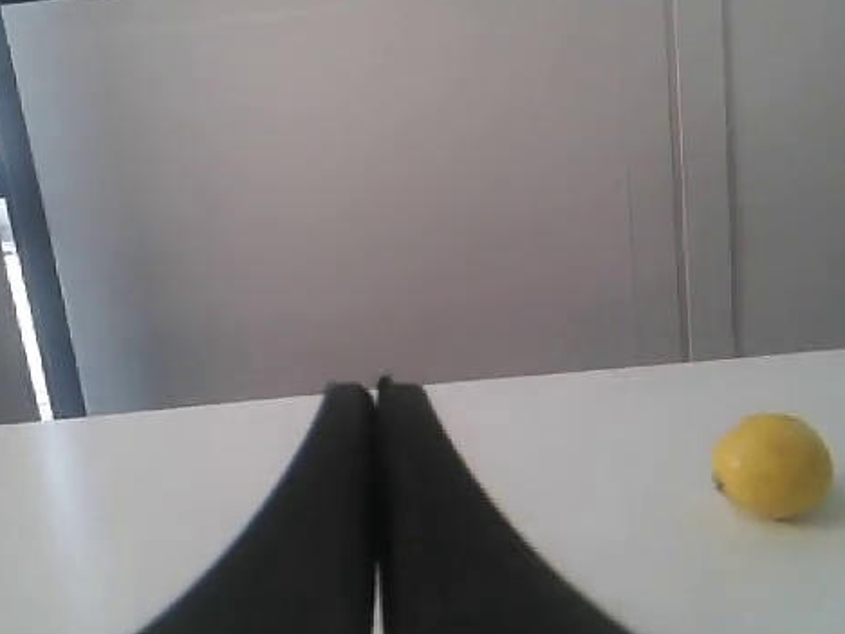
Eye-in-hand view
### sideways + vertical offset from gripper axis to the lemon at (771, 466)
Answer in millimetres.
To center the lemon at (771, 466) on the tool axis, the gripper moves 220 millimetres right and 229 millimetres down.

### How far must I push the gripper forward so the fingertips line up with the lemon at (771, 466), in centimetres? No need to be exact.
The lemon at (771, 466) lies ahead of the gripper tips, along the gripper axis, by 31 centimetres.

